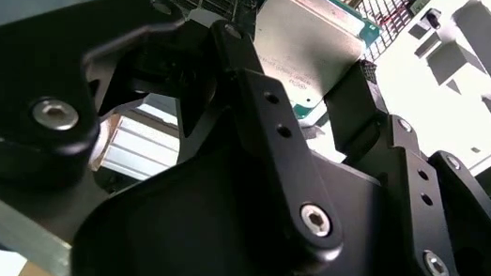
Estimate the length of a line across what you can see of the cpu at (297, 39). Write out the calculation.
Actual size ≈ 4.5 cm
Opposite edges: (258, 8), (342, 75)
Apparent size = √((342 − 258)² + (75 − 8)²) = 107 px
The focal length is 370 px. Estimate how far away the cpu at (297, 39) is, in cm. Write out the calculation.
Distance = focal length × actual size ÷ apparent size = 370 × 4.5 ÷ 107 = 15.6 cm
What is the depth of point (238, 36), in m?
0.115
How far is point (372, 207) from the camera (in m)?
0.093
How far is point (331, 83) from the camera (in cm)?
16.1
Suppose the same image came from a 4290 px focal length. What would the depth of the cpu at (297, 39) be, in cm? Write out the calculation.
Distance = focal length × actual size ÷ apparent size = 4290 × 4.5 ÷ 107 = 180.4 cm
